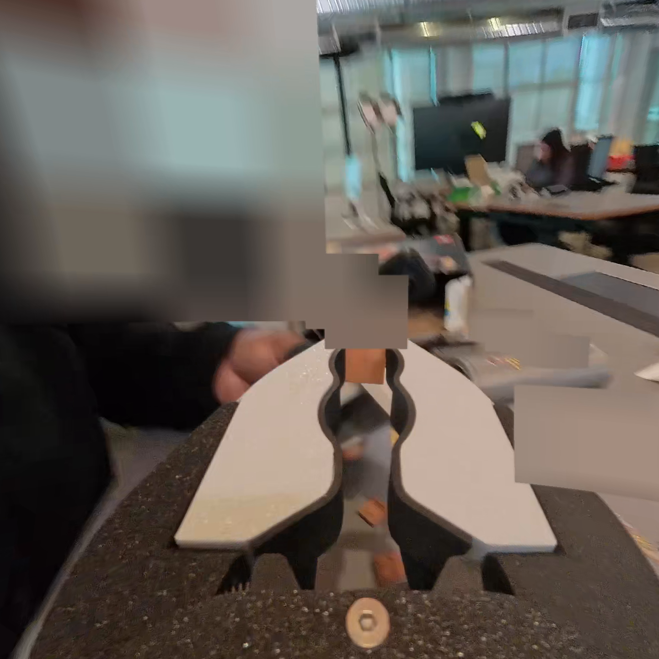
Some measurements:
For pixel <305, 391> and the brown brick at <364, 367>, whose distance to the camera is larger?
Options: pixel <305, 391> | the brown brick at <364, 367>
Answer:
the brown brick at <364, 367>
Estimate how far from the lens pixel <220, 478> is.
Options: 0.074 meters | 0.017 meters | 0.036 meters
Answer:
0.074 meters
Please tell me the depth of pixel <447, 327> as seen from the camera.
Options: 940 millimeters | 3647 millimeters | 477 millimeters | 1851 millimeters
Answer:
477 millimeters
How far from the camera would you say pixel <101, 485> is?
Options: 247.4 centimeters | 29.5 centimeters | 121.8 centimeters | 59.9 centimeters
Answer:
29.5 centimeters
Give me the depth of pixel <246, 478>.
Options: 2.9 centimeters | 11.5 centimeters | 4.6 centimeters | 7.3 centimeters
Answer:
7.3 centimeters
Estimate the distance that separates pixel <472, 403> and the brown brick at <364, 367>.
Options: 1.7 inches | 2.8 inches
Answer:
1.7 inches
